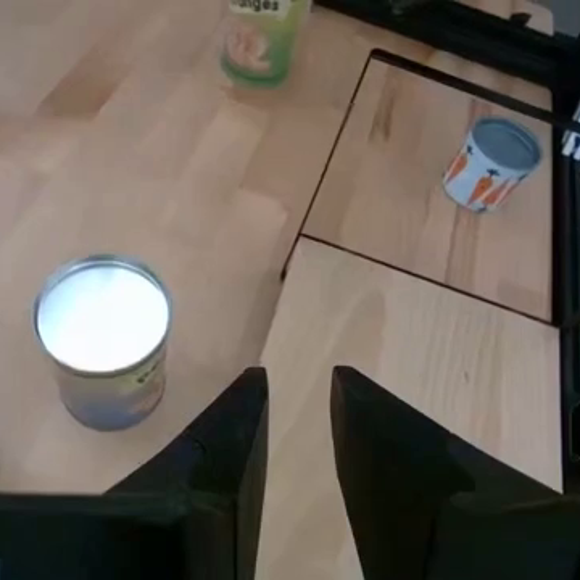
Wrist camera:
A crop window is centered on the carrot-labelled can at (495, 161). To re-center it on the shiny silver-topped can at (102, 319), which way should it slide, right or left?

Left

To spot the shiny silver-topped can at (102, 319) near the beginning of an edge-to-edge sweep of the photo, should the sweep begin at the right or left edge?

Left

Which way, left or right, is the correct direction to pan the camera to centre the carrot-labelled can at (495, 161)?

Right

